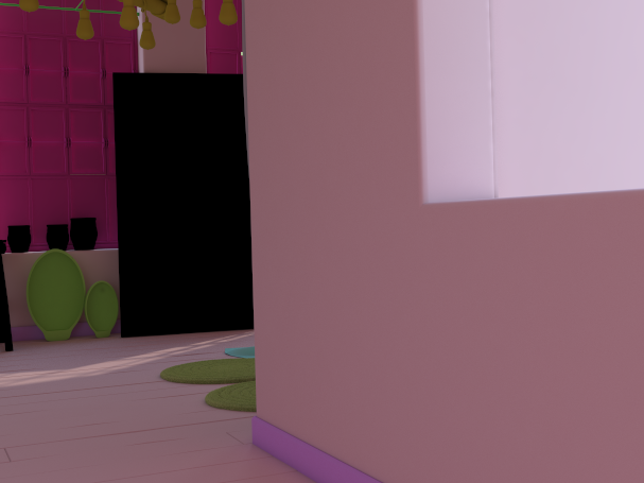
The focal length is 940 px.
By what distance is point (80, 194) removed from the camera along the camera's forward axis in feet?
26.8

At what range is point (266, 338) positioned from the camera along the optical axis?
12.0 ft

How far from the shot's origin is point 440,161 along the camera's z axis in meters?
2.53

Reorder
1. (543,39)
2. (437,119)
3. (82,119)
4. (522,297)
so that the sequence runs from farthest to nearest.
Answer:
(82,119), (543,39), (437,119), (522,297)

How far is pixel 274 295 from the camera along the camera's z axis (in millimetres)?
3580

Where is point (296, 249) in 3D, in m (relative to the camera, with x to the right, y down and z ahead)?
(-0.09, 0.03, 3.35)

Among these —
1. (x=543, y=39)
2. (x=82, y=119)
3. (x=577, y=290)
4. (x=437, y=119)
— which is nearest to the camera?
(x=577, y=290)

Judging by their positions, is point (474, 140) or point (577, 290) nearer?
point (577, 290)

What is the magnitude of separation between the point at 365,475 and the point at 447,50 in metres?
1.29

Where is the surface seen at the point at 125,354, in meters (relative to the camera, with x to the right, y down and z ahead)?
(-1.37, 0.79, 6.73)

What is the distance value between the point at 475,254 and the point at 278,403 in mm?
1532

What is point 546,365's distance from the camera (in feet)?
6.62

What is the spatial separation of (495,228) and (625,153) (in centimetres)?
91

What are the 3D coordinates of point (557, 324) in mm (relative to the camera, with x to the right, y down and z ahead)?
(501, 176, 1977)

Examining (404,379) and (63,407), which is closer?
(404,379)

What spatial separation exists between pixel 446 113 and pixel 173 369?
3.57 metres

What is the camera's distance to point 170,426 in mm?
4230

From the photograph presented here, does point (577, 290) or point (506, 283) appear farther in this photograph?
point (506, 283)

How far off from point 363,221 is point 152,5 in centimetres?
389

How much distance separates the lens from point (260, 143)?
3664 mm

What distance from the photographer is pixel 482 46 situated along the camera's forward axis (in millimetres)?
2575

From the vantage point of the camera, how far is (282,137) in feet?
11.3

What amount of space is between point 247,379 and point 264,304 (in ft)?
5.73
